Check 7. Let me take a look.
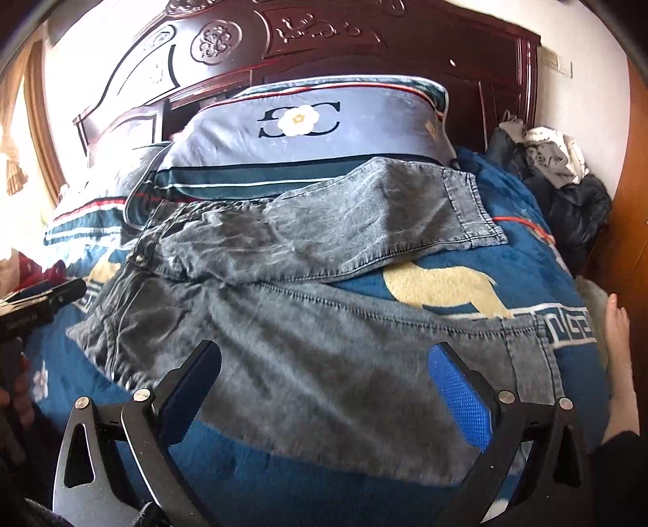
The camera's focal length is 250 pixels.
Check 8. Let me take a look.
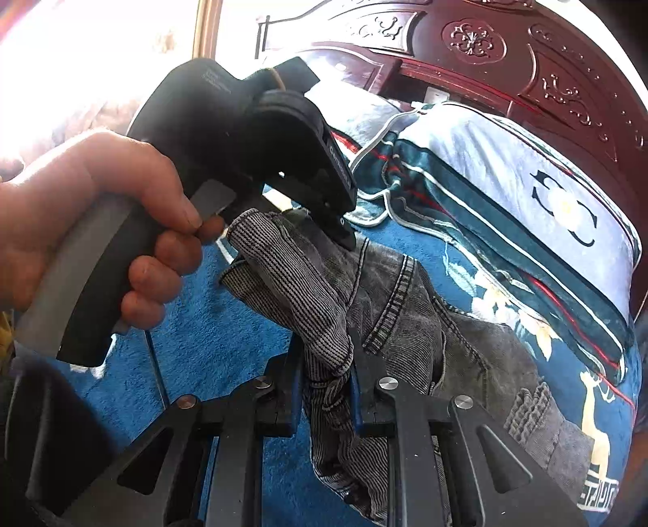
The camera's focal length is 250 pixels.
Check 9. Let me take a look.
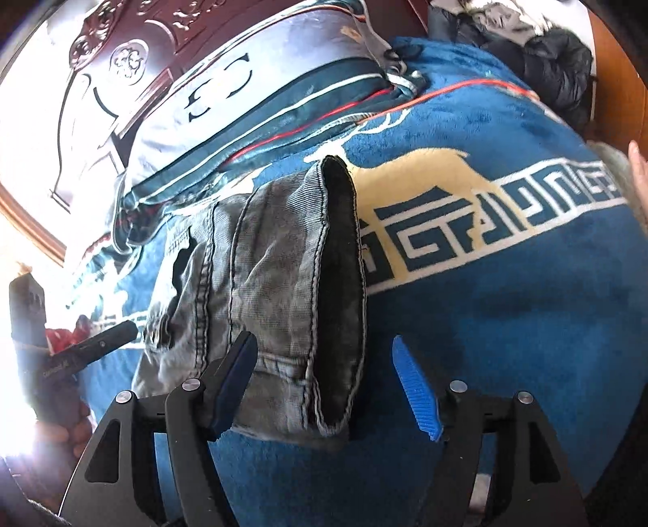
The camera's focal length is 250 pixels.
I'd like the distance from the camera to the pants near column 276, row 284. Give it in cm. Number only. 14.5
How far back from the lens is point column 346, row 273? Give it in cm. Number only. 14.9
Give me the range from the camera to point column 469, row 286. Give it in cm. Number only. 14.2
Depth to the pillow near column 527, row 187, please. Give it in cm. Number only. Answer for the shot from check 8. 31.4
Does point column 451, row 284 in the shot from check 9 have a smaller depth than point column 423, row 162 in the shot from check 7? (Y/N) Y
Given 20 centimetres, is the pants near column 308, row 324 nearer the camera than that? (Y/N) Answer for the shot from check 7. N
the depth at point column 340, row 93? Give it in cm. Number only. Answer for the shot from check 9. 28.2
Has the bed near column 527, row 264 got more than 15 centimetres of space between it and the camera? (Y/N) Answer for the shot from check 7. Y
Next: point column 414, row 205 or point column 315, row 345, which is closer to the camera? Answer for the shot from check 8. point column 315, row 345
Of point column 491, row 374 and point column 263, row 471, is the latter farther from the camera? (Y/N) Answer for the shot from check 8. N
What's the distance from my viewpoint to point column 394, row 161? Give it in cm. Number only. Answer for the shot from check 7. 34.6
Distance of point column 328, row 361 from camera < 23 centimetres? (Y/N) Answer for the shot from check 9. Y
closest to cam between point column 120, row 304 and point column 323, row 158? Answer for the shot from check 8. point column 120, row 304
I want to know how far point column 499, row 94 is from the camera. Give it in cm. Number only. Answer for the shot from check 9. 18.8
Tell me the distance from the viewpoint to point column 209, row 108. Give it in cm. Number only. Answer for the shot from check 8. 6.7
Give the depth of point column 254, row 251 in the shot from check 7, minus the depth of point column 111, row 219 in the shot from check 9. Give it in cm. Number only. -11.8
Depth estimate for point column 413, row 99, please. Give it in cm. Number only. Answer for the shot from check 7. 41.8
